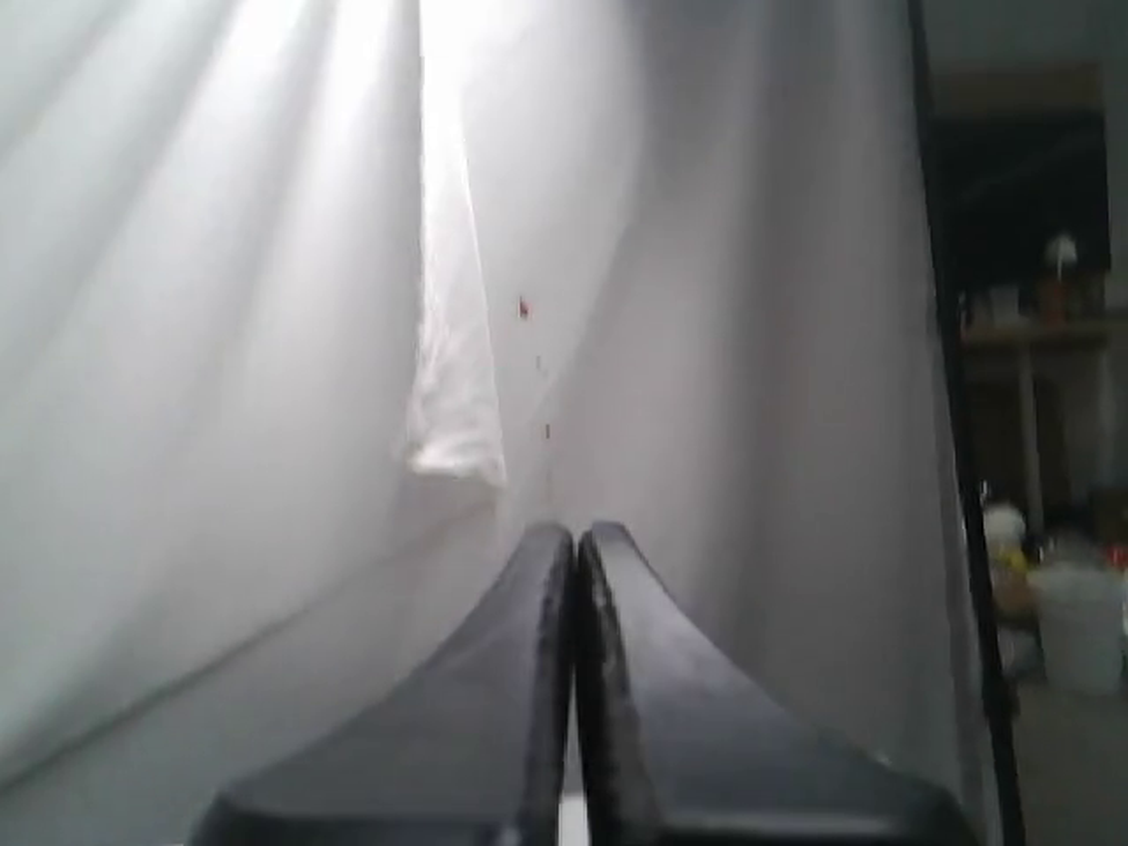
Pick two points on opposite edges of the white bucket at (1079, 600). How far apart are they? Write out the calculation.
Actual size ≈ 37.5 cm
Opposite edges: (1076, 568), (1076, 691)
Apparent size = 691 − 568 = 123 px
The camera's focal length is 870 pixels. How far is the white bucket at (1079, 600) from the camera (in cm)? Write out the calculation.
Depth = focal length × actual size / apparent size = 870 × 37.5 / 123 = 265.2 cm
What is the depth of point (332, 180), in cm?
93.5
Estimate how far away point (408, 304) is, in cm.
95.6
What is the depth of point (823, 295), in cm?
103.2
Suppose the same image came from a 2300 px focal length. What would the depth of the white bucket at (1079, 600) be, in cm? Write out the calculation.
Depth = focal length × actual size / apparent size = 2300 × 37.5 / 123 = 701.2 cm
